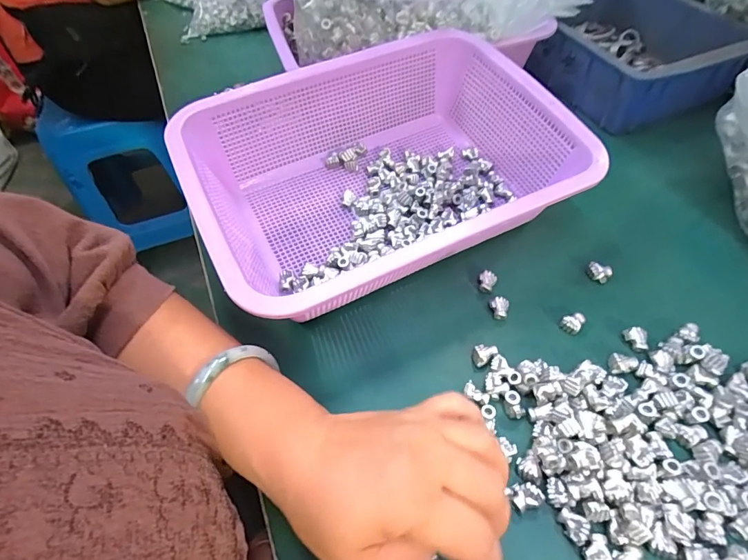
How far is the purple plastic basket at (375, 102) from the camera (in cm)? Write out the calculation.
Edges: (220, 284), (582, 121)
Real size ≈ 34.2 cm
Size in pixels = √((582 − 220)² + (284 − 121)²) = 397 px
Focal length ≈ 420 px
Distance from the camera = focal length × real size ÷ size in pixels = 420 × 34.2 ÷ 397 = 36.2 cm
